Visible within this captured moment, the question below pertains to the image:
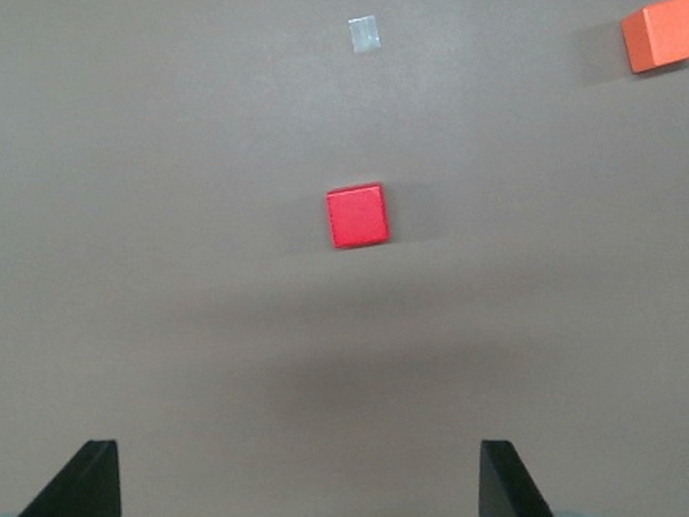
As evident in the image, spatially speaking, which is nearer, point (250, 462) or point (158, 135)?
point (158, 135)

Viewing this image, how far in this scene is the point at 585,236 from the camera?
1.847 ft

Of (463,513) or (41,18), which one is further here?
(463,513)

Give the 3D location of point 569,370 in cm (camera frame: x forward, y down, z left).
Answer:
(58.6, 10.5, -21.3)

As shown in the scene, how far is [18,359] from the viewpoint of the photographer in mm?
619

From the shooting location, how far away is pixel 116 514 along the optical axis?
15.5cm

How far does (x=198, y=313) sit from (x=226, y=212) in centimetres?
10.4

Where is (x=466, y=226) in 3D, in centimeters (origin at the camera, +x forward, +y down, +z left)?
(57.0, -3.0, -11.3)

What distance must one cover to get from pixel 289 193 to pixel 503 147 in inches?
7.92

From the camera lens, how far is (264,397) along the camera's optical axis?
60.9 centimetres

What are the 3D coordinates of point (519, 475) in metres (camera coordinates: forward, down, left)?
(0.134, 0.046, -0.037)

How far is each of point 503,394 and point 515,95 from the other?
281 millimetres

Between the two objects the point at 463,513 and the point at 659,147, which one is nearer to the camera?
the point at 659,147

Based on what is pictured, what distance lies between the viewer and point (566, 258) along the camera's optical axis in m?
0.568

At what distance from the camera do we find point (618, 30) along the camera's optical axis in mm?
528

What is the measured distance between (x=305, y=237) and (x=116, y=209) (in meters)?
0.185

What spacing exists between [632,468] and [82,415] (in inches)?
21.38

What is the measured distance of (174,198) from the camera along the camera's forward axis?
0.580m

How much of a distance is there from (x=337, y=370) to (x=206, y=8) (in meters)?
0.361

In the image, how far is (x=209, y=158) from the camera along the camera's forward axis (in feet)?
1.876

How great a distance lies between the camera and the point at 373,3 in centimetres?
53.7
